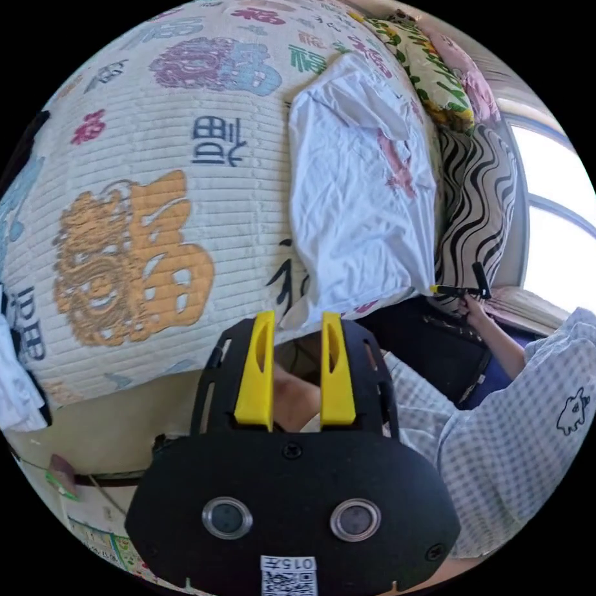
- larger camera distance pixel (x=282, y=180) or pixel (x=414, y=212): Pixel (x=414, y=212)
- pixel (x=358, y=308) observed depth: 34.6 cm
- pixel (x=438, y=370) depth estimate: 57.2 cm
- spatial distance pixel (x=438, y=370) to pixel (x=249, y=152): 87.3 cm
- closer to viewer pixel (x=347, y=382) vs pixel (x=297, y=206): Pixel (x=347, y=382)
- pixel (x=282, y=180) ↔ pixel (x=414, y=212) distance: 37.3 cm
- estimated depth of pixel (x=249, y=152): 15.6 cm
